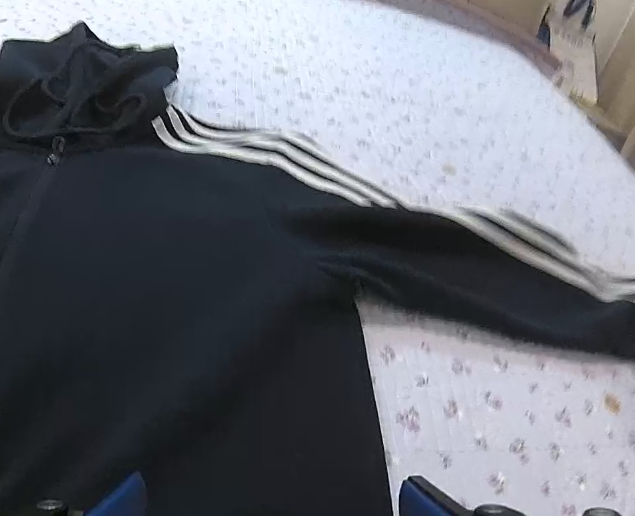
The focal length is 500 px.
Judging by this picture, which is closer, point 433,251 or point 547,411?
point 547,411

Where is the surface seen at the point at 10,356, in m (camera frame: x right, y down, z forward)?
(-0.191, 0.053, 0.263)

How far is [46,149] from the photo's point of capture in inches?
16.81

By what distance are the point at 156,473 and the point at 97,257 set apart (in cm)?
17.3

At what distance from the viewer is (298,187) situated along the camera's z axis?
17.72 inches

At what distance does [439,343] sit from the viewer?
1.234 ft

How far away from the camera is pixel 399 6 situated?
1.342 meters

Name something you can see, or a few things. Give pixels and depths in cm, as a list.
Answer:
- bed [408,88]: 80.4 cm
- dark navy hooded jacket [115,289]: 32.4 cm
- small bag [571,35]: 170.3 cm

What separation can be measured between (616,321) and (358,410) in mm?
303

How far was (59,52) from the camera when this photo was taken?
51.5 cm

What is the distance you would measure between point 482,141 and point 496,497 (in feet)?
1.864

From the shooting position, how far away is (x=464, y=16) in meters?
1.372

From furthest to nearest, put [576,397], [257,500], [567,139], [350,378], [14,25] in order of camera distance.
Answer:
[567,139] → [14,25] → [576,397] → [350,378] → [257,500]

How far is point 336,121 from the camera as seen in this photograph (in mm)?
620

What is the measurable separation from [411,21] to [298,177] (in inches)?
40.40

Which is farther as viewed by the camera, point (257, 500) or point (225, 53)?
point (225, 53)

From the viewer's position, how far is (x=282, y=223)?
0.414m

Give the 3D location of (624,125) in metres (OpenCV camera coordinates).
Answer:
(1.169, -0.572, 1.613)
